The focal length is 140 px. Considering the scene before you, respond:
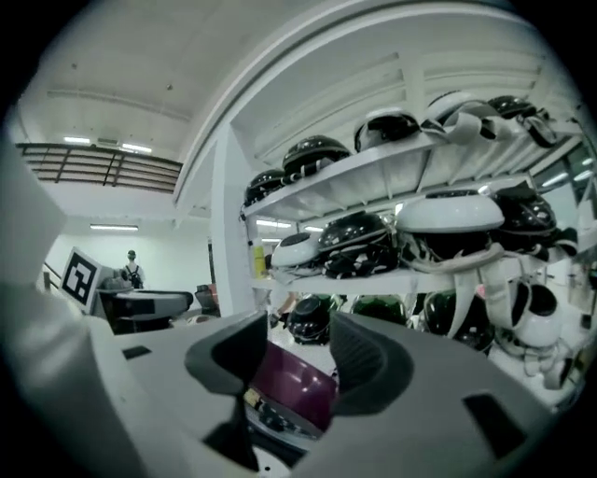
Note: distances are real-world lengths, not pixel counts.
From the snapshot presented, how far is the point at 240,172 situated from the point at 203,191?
1.340 metres

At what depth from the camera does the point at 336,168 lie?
0.466 m

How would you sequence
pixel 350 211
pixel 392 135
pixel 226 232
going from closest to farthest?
pixel 392 135 < pixel 226 232 < pixel 350 211

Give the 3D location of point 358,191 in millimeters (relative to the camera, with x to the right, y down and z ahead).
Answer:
(330, -271, 726)

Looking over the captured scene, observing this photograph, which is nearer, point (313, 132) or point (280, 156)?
point (313, 132)

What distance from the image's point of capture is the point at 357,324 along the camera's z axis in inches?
2.79

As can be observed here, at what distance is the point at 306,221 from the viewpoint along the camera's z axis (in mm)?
1222

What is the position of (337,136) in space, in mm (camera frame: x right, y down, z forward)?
(448, -1226, 1412)

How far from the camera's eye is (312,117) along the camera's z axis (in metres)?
1.148

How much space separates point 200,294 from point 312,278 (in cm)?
384.4

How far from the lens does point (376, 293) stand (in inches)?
15.24

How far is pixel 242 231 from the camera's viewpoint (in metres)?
0.823

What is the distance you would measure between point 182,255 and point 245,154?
142.16 inches

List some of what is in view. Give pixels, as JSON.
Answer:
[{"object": "lid", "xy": [288, 383]}]

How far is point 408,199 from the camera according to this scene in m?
0.767

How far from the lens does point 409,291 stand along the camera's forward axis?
0.326 m

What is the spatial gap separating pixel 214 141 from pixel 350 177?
128.9cm

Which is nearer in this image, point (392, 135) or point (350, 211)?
point (392, 135)
